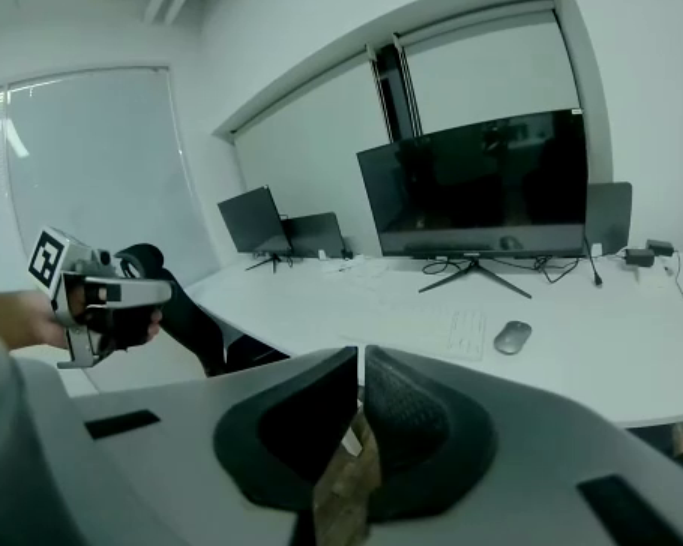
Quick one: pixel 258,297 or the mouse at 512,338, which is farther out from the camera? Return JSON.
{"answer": "pixel 258,297"}
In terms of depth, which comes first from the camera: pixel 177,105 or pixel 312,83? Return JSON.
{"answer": "pixel 312,83"}
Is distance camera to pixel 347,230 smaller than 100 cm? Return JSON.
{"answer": false}
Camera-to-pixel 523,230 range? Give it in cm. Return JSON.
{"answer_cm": 46.6}
